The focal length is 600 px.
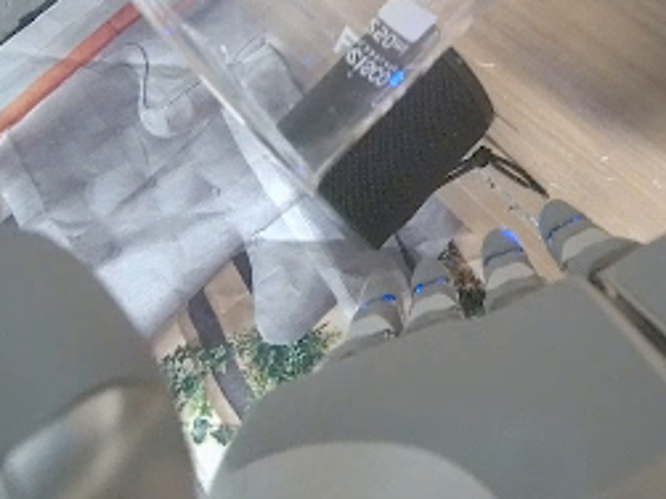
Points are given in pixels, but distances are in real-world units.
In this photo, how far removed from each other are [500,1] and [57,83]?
3.044 feet

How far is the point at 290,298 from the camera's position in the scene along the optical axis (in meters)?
0.757

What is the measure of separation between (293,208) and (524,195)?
459 millimetres

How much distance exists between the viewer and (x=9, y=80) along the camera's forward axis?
101.2 centimetres

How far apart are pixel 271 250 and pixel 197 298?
0.114 metres

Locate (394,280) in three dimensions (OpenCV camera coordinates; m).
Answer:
(0.076, 0.031, 0.714)

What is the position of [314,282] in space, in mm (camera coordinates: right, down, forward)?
(-19, 34, 756)

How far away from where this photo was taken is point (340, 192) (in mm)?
294

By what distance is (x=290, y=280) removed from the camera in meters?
0.774

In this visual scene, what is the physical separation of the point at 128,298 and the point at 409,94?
660 millimetres

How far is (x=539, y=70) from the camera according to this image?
0.740 ft

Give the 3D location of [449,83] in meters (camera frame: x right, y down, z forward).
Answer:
(0.060, -0.078, 0.292)

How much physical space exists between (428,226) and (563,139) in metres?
0.467

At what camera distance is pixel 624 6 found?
15.2 cm

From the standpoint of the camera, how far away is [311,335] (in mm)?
719

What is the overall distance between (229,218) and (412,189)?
0.556 metres

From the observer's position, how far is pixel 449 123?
299 millimetres

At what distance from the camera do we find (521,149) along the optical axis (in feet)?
1.053
